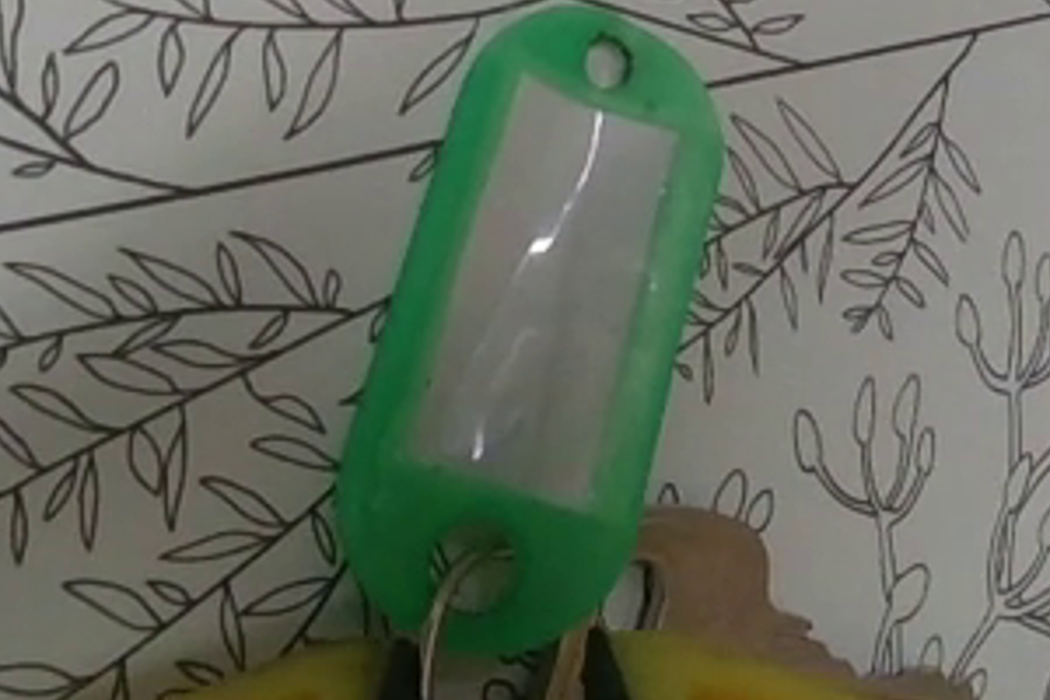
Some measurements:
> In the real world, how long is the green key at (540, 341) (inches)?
2 in.
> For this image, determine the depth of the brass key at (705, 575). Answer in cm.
11 cm.
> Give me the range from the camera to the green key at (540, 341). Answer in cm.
10 cm.
